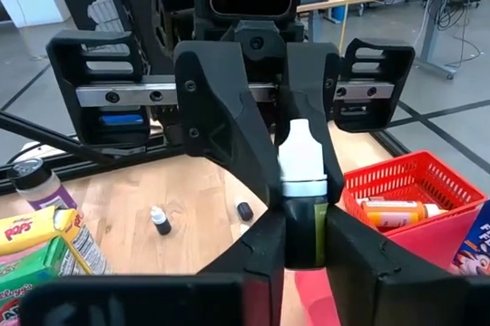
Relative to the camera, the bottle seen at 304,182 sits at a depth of 9.4 cm.
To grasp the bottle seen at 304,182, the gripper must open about 1.4 cm.
